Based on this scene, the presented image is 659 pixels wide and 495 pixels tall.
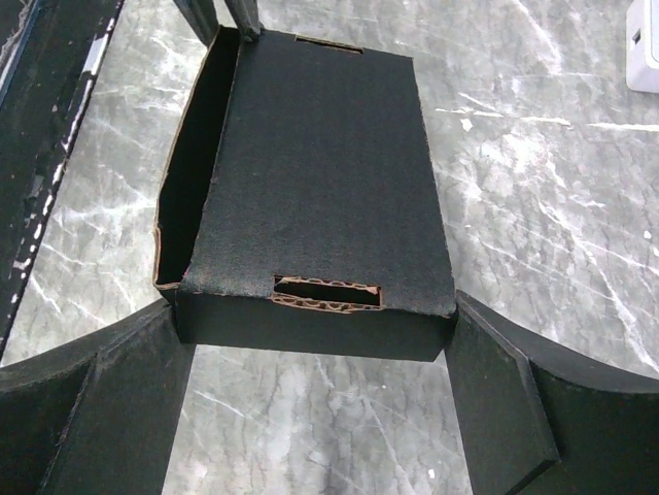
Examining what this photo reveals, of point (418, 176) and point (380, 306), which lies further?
point (418, 176)

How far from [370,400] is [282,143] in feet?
0.501

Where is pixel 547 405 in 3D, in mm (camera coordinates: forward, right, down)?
(74, 37, 27)

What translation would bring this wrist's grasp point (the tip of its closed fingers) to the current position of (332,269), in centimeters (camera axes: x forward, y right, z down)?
(-2.6, 0.3, -1.2)

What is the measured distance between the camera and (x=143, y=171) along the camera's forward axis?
0.952 ft

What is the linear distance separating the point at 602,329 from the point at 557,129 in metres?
0.123

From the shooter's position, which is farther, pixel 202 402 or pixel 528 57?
pixel 528 57

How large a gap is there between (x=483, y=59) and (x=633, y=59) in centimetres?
9.1

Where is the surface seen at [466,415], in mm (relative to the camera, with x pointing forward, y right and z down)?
(120, 37, 45)

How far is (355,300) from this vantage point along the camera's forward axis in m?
0.123

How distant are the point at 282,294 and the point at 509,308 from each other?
171 mm

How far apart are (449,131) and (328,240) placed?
18.2 centimetres

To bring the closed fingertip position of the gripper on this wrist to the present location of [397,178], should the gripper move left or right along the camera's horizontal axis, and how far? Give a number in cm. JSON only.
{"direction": "right", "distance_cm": 2.5}

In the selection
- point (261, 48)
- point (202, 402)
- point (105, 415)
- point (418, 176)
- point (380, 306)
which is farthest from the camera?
point (202, 402)

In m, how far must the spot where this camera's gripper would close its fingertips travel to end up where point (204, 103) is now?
0.080

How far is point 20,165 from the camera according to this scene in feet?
0.979

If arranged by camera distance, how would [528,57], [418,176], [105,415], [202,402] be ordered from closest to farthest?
1. [105,415]
2. [418,176]
3. [202,402]
4. [528,57]

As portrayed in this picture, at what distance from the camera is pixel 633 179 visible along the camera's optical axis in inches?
10.22

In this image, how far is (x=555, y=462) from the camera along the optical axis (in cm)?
7.2

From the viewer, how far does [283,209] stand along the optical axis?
0.132 metres

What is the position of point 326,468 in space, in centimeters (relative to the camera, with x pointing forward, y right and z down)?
(23.2, -0.1, 11.5)

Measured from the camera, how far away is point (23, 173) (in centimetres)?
29.7

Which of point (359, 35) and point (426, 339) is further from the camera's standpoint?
point (359, 35)

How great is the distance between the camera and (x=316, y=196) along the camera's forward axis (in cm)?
13.7

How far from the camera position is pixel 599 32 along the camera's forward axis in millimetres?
289

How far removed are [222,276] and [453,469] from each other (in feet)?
0.581

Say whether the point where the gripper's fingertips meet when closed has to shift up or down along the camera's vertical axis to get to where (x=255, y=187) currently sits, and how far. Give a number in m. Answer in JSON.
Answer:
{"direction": "up", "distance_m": 0.036}
